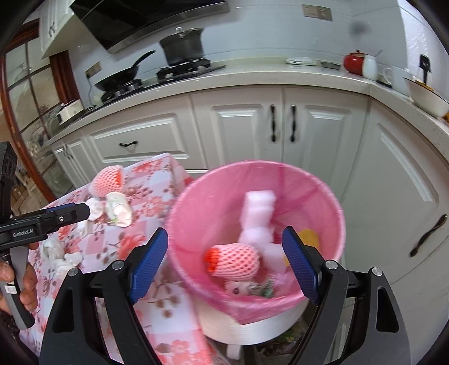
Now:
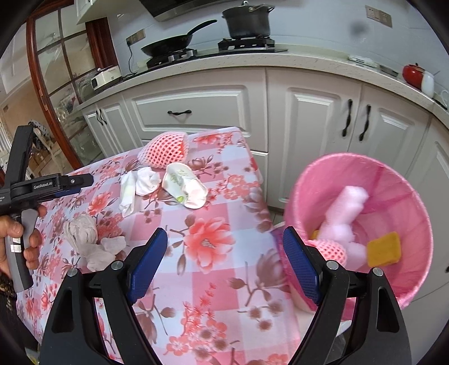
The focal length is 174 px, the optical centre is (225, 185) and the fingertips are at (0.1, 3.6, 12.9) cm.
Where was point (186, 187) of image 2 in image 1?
[114, 211]
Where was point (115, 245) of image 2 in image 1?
[76, 259]
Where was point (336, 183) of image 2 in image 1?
[240, 190]
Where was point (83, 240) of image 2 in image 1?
[55, 258]
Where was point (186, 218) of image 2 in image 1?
[119, 234]
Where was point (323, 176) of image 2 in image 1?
[218, 187]
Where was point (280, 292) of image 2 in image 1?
[179, 288]
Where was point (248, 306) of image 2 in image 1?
[155, 298]
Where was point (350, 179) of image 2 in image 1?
[255, 184]
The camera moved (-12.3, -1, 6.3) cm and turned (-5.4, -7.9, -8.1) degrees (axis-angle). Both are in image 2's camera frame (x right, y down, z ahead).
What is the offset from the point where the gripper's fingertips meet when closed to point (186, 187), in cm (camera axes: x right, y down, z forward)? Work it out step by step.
Same point in image 1: (114, 211)
Lens distortion: too large to triangulate
Estimated depth ≈ 26.1 cm
Right of the camera ≈ -6.0 cm
Down from the camera ≈ 0.4 cm
Offset = (right, down, depth) - fingertips = (-6.0, 0.4, 26.1) - (0.1, 3.6, 12.9) = (-6.1, -3.2, 13.2) cm
Between the fingers? no
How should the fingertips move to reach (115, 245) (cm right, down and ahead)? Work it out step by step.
Same point in image 1: (76, 259)
Lens distortion: too large to triangulate
Estimated depth ≈ 22.4 cm
Right of the camera ≈ -17.6 cm
Down from the camera ≈ 9.6 cm
Offset = (right, down, depth) - fingertips = (-17.6, 9.6, 22.4) - (0.1, 3.6, 12.9) = (-17.7, 6.0, 9.5) cm
Between the fingers? no
